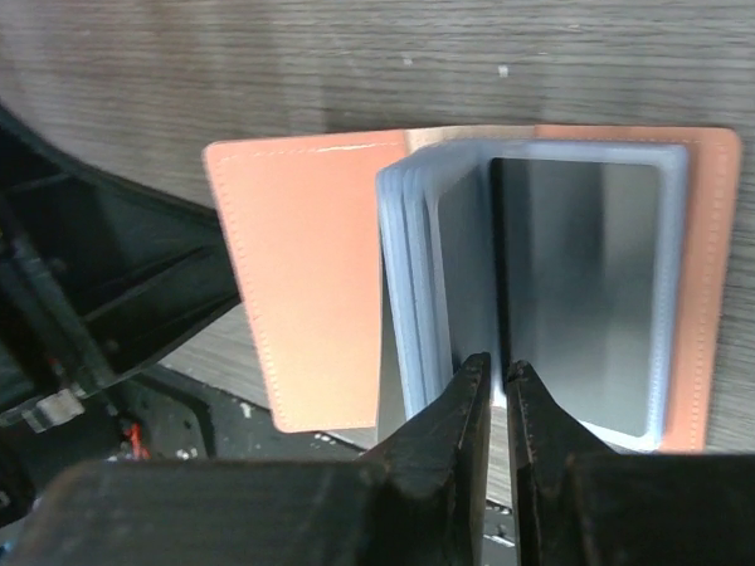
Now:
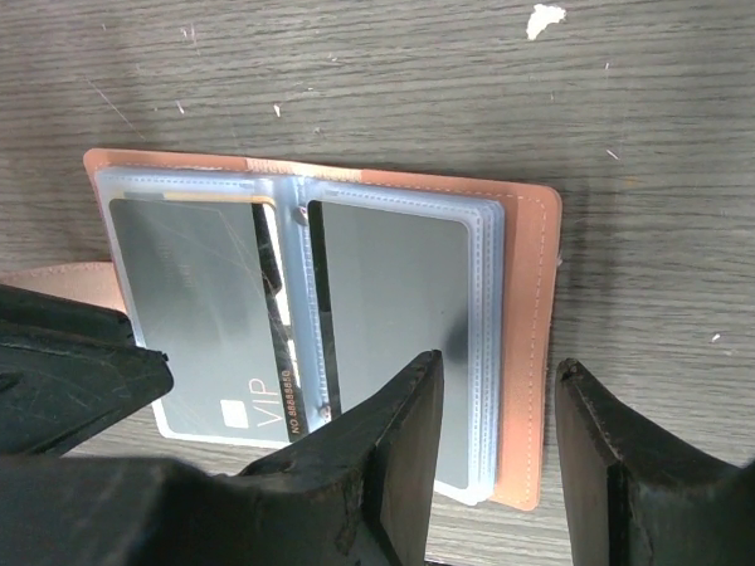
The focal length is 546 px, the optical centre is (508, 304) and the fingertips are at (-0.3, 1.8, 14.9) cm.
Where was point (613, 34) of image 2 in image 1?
out of view
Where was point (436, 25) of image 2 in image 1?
[695, 0]
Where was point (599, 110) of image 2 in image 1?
out of view
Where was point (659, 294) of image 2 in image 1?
out of view
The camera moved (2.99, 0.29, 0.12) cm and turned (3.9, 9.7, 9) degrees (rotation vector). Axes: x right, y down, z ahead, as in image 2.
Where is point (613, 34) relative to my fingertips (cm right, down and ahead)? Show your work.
Same point in image 1: out of view, so can't triangulate
Depth ≈ 13.2 cm
Right of the camera = (x - centre x) · depth / focal length = (613 - 508) · 13.2 / 546 = 2.5 cm
Down from the camera = (y - centre y) · depth / focal length = (34 - 304) · 13.2 / 546 = -6.5 cm
From the fingertips = (right, down, depth) - fingertips = (2.5, -6.5, 13.2) - (-0.3, 1.8, 14.9) = (2.8, -8.3, -1.7) cm
If I closed now, would that point be between the fingertips? no
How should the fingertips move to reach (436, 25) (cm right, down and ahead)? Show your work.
Same point in image 1: (695, 0)
Lens distortion: small
Without the rotation = (695, 0) rotated by (-3.9, -9.7, -9) degrees = (549, 40)
Shift in x = 549 - 436 = 113 px
Pixels from centre = 549 - 508 = 41 px
Depth = (focal length · move right - pixels from centre · move ahead) / shift = (546 · 2.99 - 41 · 0.12) / 113 = (1632.54 - 4.92) / 113 = 1627.62 / 113 = 14.4 cm
Right of the camera = (x - centre x) · depth / focal length = (436 - 508) · 14.4 / 546 = -1.9 cm
Down from the camera = (y - centre y) · depth / focal length = (25 - 304) · 14.4 / 546 = -7.4 cm
From the fingertips = (right, down, depth) - fingertips = (-1.9, -7.4, 14.4) - (-0.3, 1.8, 14.9) = (-1.6, -9.2, -0.5) cm
If I closed now, would that point be between the fingertips? no
